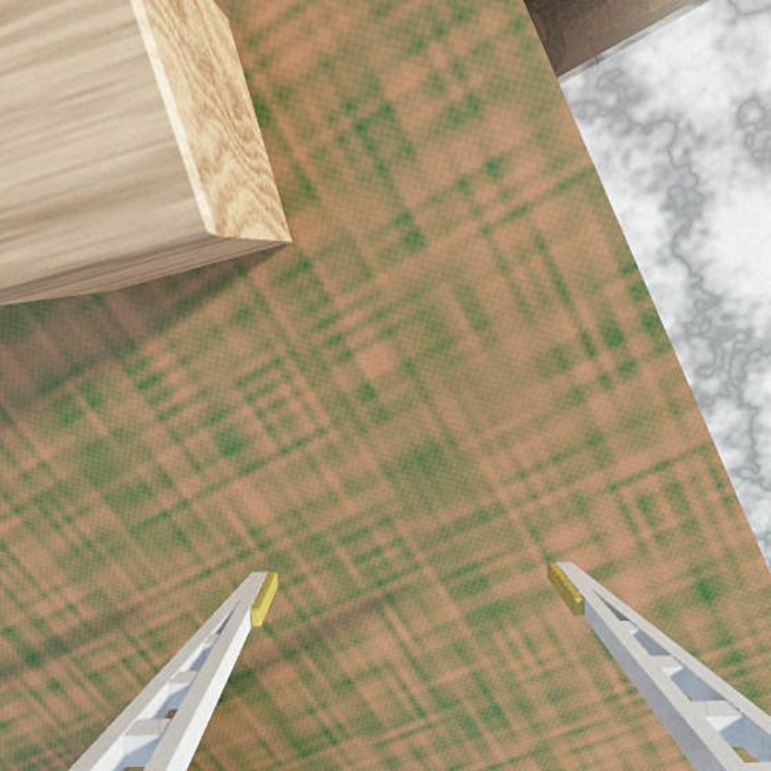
Taken left-right from the claw, the block near (124,146) is located 5.0 cm left.
The up/down offset of the block near (124,146) from the tool axis, in the gripper frame, is 9.2 cm up.
The vertical component of the spot at (29,600)'s offset from the gripper axis, in the wrist image, is 3.2 cm down.
Relative to the end effector, the spot at (525,671) falls on the right.
For the arm to point straight at the spot at (525,671), its up/down shift in the gripper's own frame is 5.4 cm down.
In the gripper's forward direction, the gap from the tips to the spot at (525,671) measures 3.9 cm.
In the wrist camera view, aligning the jaws with the spot at (13,475) takes a move of 13.0 cm left and 1.7 cm up.
